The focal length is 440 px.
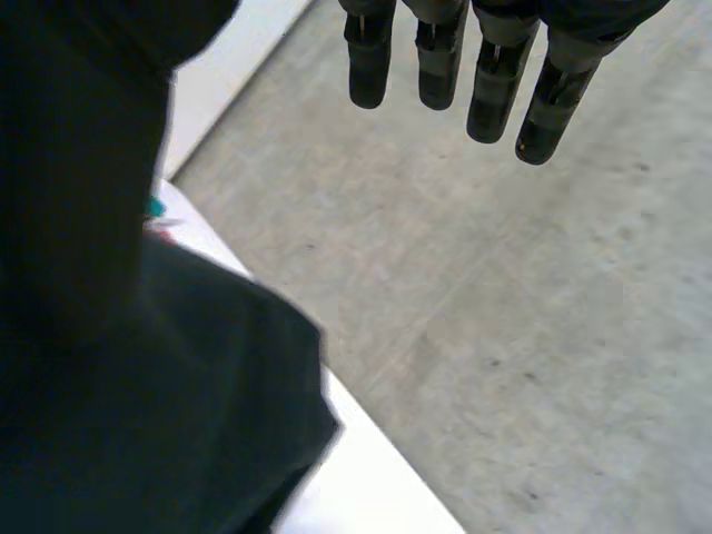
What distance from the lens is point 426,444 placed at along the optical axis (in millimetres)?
505

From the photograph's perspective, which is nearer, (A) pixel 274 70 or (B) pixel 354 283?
(B) pixel 354 283

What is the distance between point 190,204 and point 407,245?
0.445 meters

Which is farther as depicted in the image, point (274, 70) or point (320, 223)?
point (274, 70)

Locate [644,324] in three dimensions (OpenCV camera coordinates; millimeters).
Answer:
(297, 62, 441)

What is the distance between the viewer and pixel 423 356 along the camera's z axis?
53.8 cm

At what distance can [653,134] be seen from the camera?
0.489m

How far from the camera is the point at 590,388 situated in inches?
17.59

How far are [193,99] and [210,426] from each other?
0.787 m

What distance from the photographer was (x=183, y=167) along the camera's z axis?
2.792 ft

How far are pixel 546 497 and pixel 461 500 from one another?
3.45 inches

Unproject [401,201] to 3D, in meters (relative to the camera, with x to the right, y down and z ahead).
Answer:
(0.069, -0.086, 0.615)

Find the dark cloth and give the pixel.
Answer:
(167, 411)

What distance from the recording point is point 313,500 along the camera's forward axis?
1.008 ft

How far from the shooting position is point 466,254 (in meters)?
0.549

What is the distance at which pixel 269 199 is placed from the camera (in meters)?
0.733

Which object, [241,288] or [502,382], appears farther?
[502,382]

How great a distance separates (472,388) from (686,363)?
0.208 m
